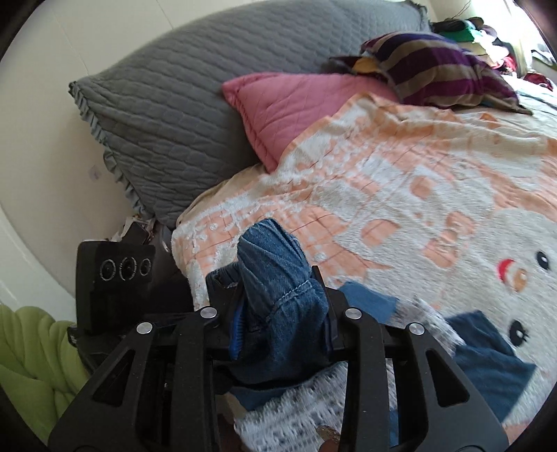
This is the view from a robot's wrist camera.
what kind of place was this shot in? It looks like a bedroom, with the camera over a bed covered in patterned bedding.
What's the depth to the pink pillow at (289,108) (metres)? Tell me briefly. The depth is 0.505 m.
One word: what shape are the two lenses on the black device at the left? Round
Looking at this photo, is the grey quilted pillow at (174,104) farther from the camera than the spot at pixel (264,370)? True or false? true
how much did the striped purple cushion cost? Can't tell the cushion's price from a photo.
